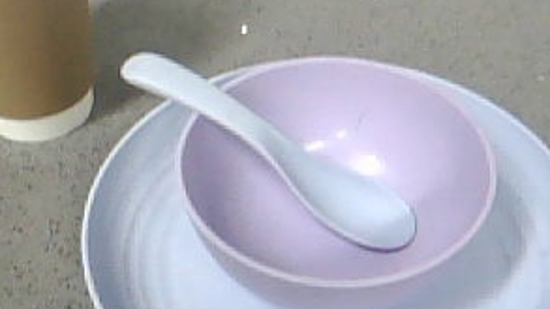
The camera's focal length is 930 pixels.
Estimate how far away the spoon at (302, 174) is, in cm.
41.1
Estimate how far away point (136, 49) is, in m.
0.534
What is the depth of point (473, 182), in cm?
41.0
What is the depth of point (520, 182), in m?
0.445
